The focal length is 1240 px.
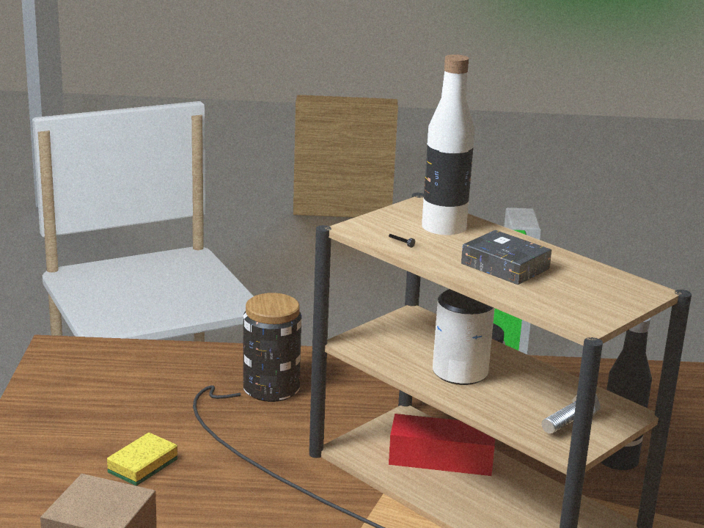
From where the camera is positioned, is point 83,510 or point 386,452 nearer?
point 83,510

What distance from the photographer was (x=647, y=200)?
4984mm

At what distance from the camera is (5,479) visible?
5.577 feet

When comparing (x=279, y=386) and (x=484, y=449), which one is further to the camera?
(x=279, y=386)

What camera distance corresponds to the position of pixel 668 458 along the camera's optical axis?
1815 mm

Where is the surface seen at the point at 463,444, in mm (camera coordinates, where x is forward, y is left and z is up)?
(1720, -154, -251)

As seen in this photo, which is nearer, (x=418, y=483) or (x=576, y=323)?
(x=576, y=323)

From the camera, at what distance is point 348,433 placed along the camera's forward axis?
1.820m

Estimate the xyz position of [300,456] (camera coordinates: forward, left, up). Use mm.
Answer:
(1781, 74, -276)

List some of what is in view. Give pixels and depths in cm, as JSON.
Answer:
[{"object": "block", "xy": [440, 445], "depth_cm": 172.5}, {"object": "box", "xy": [506, 257], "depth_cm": 151.0}]

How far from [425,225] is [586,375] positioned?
358 millimetres

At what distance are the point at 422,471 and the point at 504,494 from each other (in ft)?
0.396

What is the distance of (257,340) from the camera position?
73.72 inches

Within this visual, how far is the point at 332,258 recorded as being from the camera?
14.221ft

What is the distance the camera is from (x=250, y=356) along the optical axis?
1.892 meters

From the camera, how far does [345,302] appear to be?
13.183ft

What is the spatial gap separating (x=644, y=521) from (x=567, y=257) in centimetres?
36.5

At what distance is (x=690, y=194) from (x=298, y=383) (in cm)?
348.8
